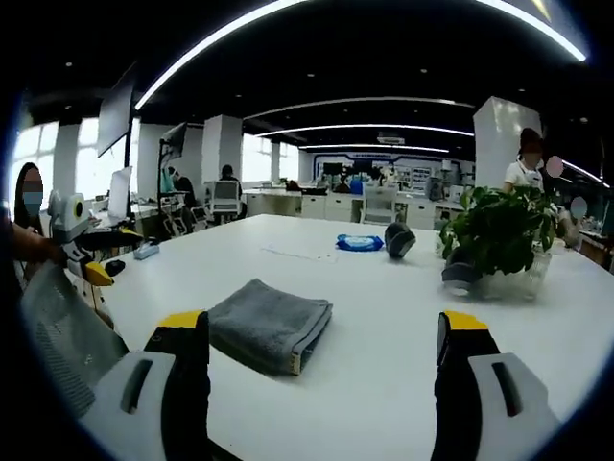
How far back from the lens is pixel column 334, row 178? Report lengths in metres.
5.52 m
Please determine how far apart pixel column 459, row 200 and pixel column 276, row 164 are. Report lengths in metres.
4.78 m
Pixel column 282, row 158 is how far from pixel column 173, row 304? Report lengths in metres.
5.85 m
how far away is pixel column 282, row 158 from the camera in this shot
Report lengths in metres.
5.74 m
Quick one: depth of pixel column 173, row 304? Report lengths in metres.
0.34 m
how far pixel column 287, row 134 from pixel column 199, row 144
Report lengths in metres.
2.57 m
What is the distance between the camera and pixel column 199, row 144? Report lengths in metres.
4.43 m
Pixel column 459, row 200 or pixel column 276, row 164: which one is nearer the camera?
pixel column 459, row 200
